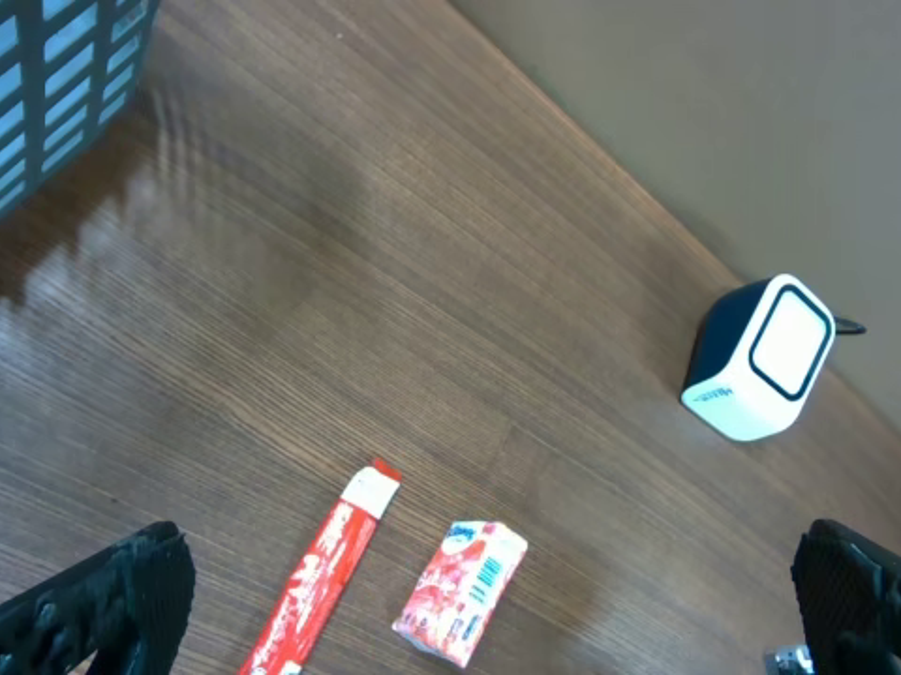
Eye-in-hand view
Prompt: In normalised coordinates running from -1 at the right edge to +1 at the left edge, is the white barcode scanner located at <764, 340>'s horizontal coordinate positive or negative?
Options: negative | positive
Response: negative

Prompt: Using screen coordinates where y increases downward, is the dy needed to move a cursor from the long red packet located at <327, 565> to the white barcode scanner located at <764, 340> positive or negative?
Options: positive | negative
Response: negative

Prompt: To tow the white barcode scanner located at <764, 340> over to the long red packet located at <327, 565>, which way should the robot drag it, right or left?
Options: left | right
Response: left

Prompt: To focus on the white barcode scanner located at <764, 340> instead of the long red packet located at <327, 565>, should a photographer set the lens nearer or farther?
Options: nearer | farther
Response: farther

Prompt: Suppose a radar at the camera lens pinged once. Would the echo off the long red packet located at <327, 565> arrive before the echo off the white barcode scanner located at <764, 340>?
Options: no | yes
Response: yes

